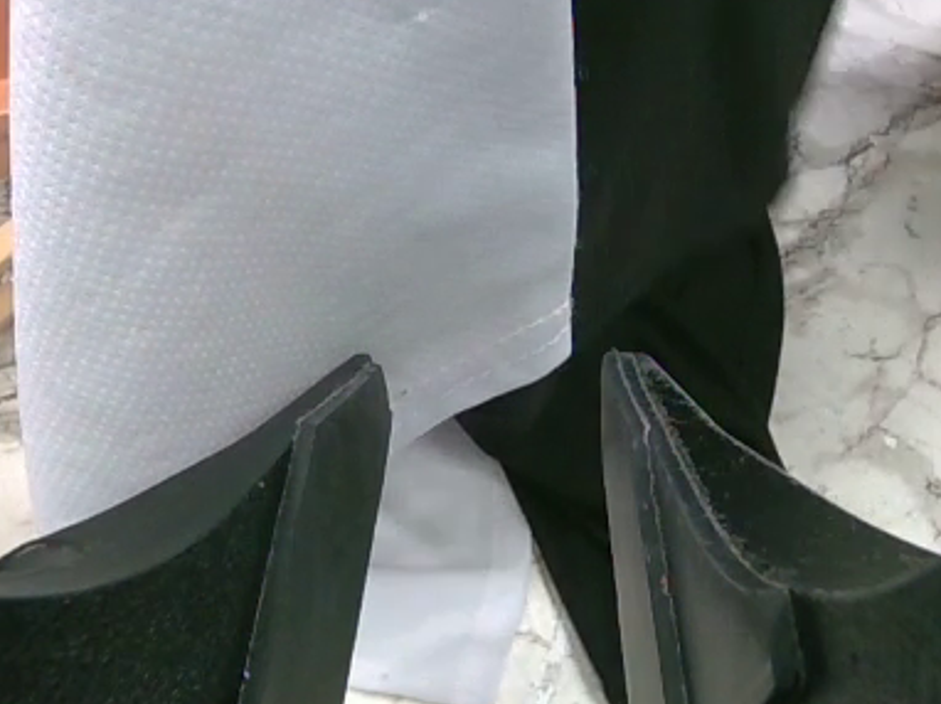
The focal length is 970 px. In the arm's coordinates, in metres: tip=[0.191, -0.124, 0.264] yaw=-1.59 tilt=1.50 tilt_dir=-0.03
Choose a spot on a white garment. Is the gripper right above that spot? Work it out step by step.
White garment: at (294, 84)
Going straight down, the gripper lands at: (408, 702)
Gap right in the picture ≈ -0.030 m
Gap up in the picture ≈ 0.013 m
Picture right, in the arm's axes = (cos(yaw), sin(yaw)) = (cos(-1.59), sin(-1.59)) = (-0.019, -1.000)
Picture up, in the arm's axes = (-sin(yaw), cos(yaw)) = (1.000, -0.019)
Move = gap right × picture right + gap up × picture up = -0.030 × (-0.019, -1.000) + 0.013 × (1.000, -0.019) = (0.014, 0.030) m
Goal = tip + move = (0.191, -0.124) + (0.014, 0.030) = (0.205, -0.094) m
Length of the move = √(0.014² + 0.030²) = 0.033 m
Lined up (within 0.02 m)? 0.033 ≥ 0.02, so no
